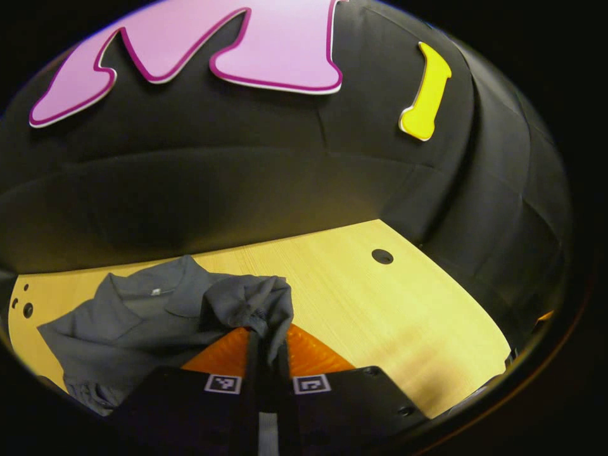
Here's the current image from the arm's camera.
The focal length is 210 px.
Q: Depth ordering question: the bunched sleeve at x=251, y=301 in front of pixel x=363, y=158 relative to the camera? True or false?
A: True
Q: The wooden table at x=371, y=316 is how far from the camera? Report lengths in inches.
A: Somewhere near 11.3 in.
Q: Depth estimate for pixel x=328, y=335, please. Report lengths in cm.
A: It's 25.0 cm away.
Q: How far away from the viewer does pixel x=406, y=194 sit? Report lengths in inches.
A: It's about 19.5 in away.
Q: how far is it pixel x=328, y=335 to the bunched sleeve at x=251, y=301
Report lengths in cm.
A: It's about 17.8 cm.
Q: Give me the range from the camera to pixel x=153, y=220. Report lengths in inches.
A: Estimated at 8.7 in.
